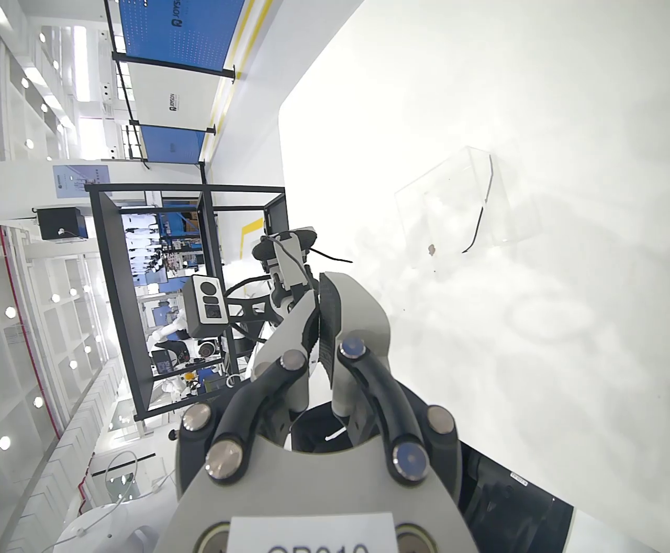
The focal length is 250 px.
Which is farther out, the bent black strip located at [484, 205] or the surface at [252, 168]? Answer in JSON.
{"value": "surface at [252, 168]"}

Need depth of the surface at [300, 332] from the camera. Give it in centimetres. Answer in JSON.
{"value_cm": 10.0}

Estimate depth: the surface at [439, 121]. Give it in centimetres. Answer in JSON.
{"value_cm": 27.6}

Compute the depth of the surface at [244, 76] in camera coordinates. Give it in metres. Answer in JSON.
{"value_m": 2.442}

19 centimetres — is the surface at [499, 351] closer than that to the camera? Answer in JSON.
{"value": false}

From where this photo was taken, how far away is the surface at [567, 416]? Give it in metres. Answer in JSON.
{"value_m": 0.208}

